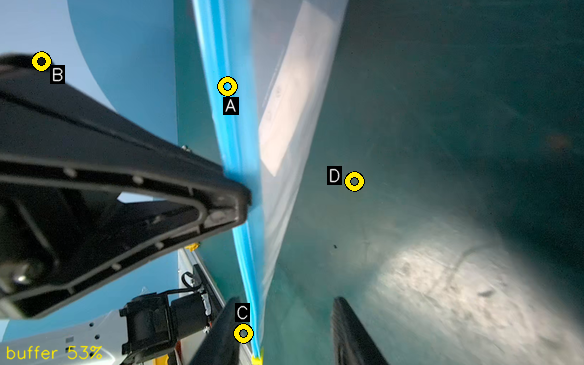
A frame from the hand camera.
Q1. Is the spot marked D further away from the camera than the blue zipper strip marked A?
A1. yes

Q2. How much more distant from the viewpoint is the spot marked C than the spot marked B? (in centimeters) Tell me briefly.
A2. by 27.0 centimetres

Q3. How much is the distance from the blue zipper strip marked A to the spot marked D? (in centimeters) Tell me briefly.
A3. That's roughly 12.0 centimetres.

